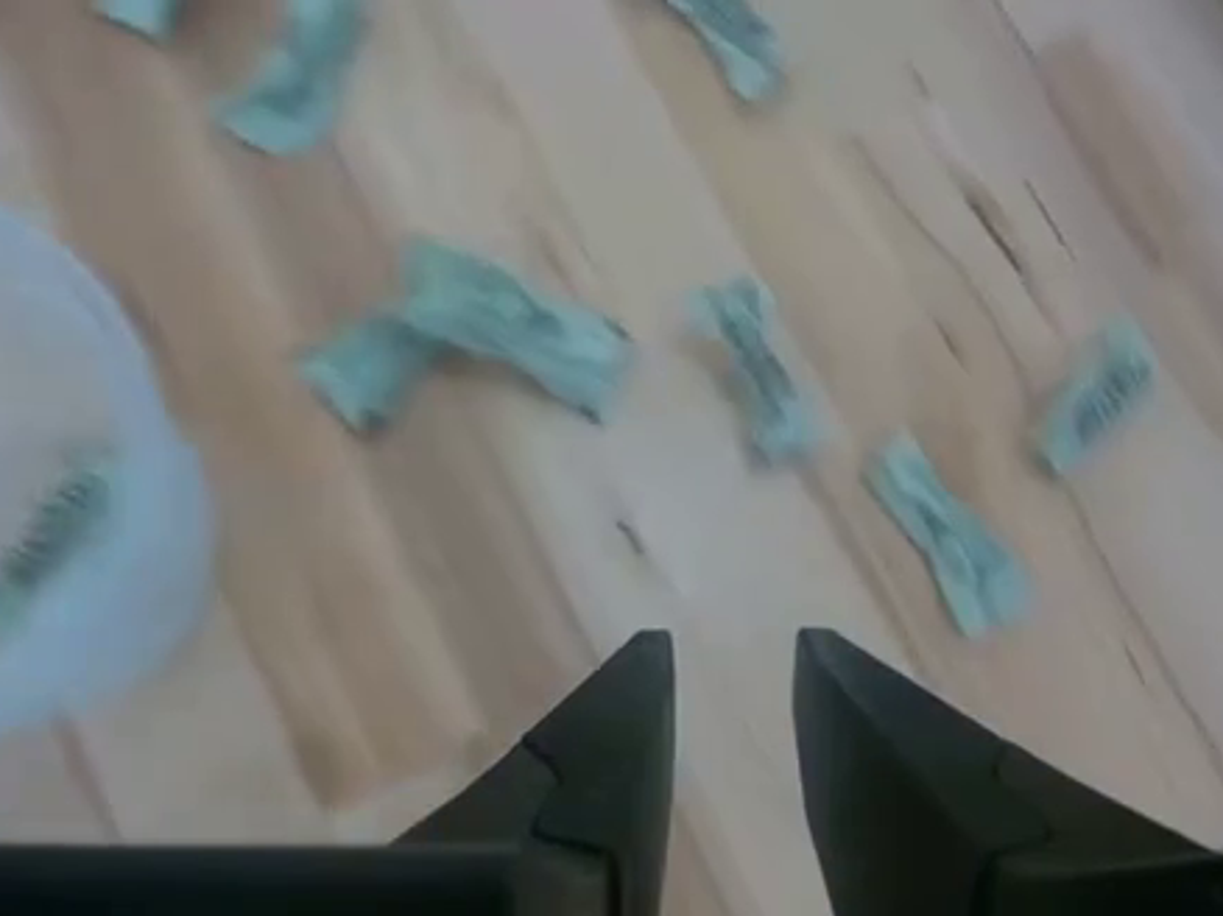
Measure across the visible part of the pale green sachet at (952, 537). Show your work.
True span: about 6.3 cm
Edge pixels: (892, 442), (1007, 624)
Apparent span = sqrt((1007 - 892)^2 + (624 - 442)^2) = 215 px
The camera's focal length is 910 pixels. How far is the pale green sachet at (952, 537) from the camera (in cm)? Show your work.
Depth = focal length * true span / apparent span = 910 * 6.3 / 215 = 26.7 cm
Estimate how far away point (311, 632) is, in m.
0.23
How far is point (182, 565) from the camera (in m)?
0.23
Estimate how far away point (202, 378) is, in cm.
24.5
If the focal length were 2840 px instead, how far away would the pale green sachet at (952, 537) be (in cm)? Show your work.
Depth = focal length * true span / apparent span = 2840 * 6.3 / 215 = 83.2 cm
